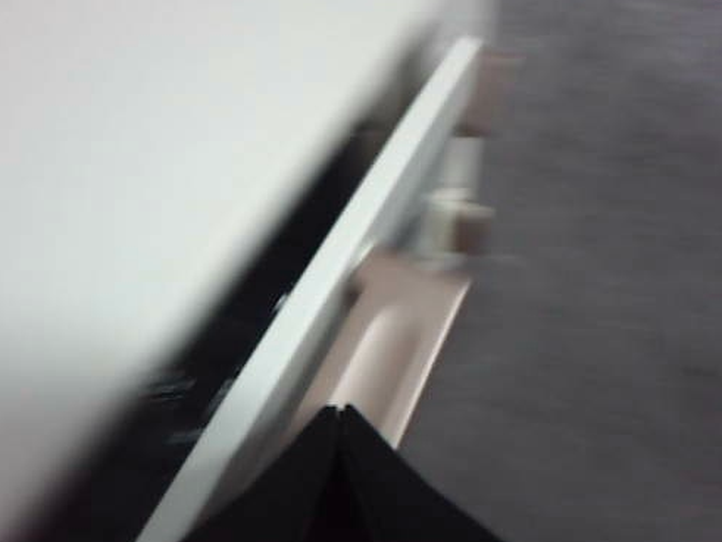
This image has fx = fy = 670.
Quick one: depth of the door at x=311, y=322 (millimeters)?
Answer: 145
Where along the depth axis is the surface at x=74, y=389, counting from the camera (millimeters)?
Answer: 140
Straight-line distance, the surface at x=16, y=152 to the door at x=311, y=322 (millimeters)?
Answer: 100
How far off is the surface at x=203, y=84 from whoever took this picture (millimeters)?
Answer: 186
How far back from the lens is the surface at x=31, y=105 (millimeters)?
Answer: 189
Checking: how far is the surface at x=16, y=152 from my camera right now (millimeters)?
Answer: 181
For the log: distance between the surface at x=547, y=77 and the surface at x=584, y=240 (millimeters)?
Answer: 155
